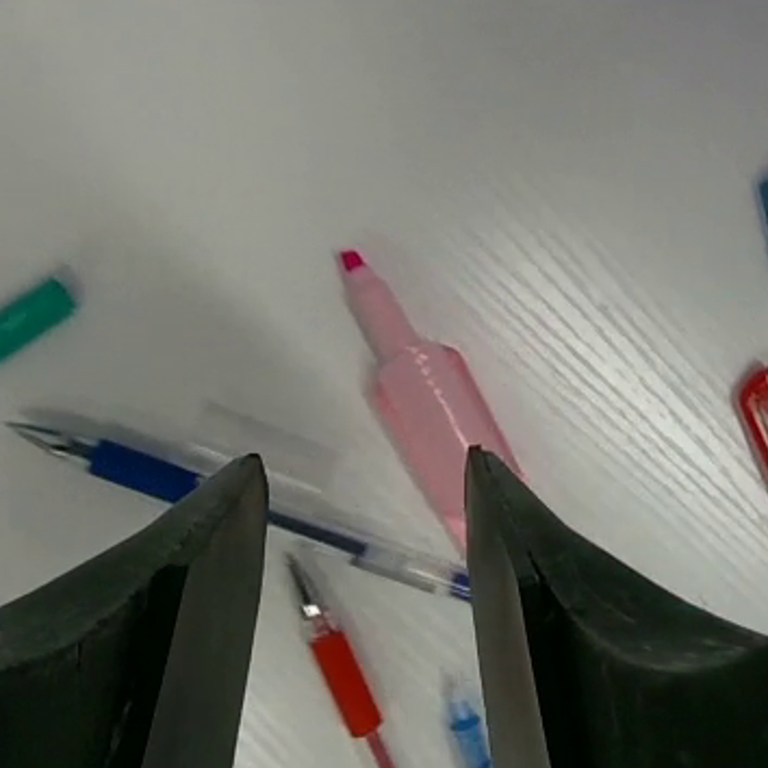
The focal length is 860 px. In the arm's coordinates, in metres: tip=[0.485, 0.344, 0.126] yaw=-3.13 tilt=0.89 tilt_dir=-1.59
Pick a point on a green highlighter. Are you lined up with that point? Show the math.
Green highlighter: pixel (16, 324)
Going straight down, the gripper lands at: (364, 432)
Offset right in the image ≈ -0.094 m
Offset up in the image ≈ 0.031 m
Image right, in the arm's axes = (cos(yaw), sin(yaw)) = (cos(-3.13), sin(-3.13)) = (-1.000, -0.012)
Image up, in the arm's axes = (-sin(yaw), cos(yaw)) = (0.012, -1.000)
Move = offset right × image right + offset up × image up = -0.094 × (-1.000, -0.012) + 0.031 × (0.012, -1.000) = (0.094, -0.030) m
Target = tip + move = (0.485, 0.344) + (0.094, -0.030) = (0.579, 0.314) m
Distance to move = √(0.094² + (-0.030)²) = 0.099 m
Lined up (within 0.02 m)? 0.099 ≥ 0.02, so no
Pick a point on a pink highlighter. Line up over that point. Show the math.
Pink highlighter: pixel (426, 395)
Going straight down, the gripper lands at: (364, 432)
Offset right in the image ≈ 0.016 m
Offset up in the image ≈ 0.011 m
Image right, in the arm's axes = (cos(yaw), sin(yaw)) = (cos(-3.13), sin(-3.13)) = (-1.000, -0.012)
Image up, in the arm's axes = (-sin(yaw), cos(yaw)) = (0.012, -1.000)
Move = offset right × image right + offset up × image up = 0.016 × (-1.000, -0.012) + 0.011 × (0.012, -1.000) = (-0.016, -0.011) m
Target = tip + move = (0.485, 0.344) + (-0.016, -0.011) = (0.469, 0.333) m
Distance to move = √((-0.016)² + (-0.011)²) = 0.019 m
Already lined up (within 0.02 m)? 0.019 < 0.02, so yes
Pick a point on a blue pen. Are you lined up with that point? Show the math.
Blue pen: pixel (142, 471)
Going straight down, the gripper lands at: (364, 432)
Offset right in the image ≈ -0.060 m
Offset up in the image ≈ -0.009 m
Image right, in the arm's axes = (cos(yaw), sin(yaw)) = (cos(-3.13), sin(-3.13)) = (-1.000, -0.012)
Image up, in the arm's axes = (-sin(yaw), cos(yaw)) = (0.012, -1.000)
Move = offset right × image right + offset up × image up = -0.060 × (-1.000, -0.012) + (-0.009) × (0.012, -1.000) = (0.060, 0.010) m
Target = tip + move = (0.485, 0.344) + (0.060, 0.010) = (0.545, 0.354) m
Distance to move = √(0.060² + 0.010²) = 0.061 m
Lined up (within 0.02 m)? 0.061 ≥ 0.02, so no
